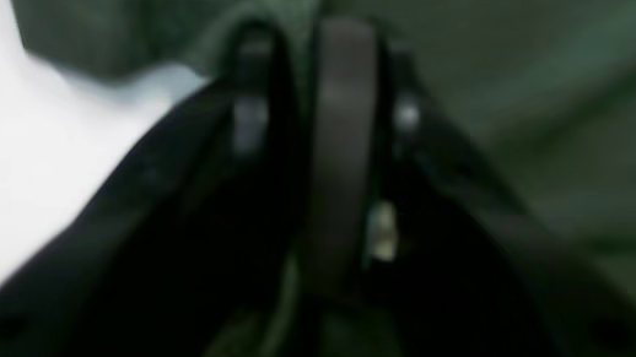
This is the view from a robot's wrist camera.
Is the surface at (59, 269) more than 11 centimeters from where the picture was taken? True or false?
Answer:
False.
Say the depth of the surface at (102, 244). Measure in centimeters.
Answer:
7.2 centimeters.
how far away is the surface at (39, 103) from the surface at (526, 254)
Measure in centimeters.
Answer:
9.6 centimeters.
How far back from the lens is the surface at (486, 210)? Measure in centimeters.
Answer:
7.9 centimeters.
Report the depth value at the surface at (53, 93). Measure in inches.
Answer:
5.0 inches.
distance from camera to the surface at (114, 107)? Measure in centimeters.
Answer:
12.5 centimeters.
